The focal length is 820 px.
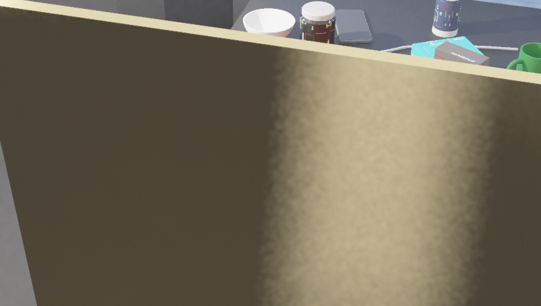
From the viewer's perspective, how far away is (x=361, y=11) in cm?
199.6

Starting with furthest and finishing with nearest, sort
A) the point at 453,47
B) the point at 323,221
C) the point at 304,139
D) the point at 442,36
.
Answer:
the point at 442,36 → the point at 453,47 → the point at 323,221 → the point at 304,139

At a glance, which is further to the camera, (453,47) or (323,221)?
(453,47)

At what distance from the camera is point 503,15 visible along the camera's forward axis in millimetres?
2004

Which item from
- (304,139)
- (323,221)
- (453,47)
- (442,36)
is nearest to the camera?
(304,139)

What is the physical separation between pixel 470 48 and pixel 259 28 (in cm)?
49.3

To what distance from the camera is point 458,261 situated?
95.8 centimetres

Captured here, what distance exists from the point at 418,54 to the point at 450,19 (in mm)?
230

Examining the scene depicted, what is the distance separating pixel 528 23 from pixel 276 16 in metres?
0.61

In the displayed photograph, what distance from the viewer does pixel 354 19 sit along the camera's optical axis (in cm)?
196.0

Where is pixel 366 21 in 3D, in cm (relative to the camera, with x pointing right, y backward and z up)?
(22.8, -195.5, 31.3)

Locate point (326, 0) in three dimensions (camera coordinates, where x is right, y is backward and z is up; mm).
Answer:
(141, -2060, 383)

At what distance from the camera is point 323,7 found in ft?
5.92

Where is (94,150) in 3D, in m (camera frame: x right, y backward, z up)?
(-0.217, -1.014, 0.004)

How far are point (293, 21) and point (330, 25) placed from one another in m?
0.12

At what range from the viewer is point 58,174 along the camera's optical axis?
1056 millimetres

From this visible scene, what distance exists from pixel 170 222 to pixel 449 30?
1.07 meters

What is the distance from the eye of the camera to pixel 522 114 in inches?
32.55

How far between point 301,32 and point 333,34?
0.07m

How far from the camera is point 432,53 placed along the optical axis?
1693mm

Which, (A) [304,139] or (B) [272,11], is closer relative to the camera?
(A) [304,139]

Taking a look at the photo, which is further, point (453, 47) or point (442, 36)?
point (442, 36)

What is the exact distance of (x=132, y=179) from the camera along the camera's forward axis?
3.362 ft
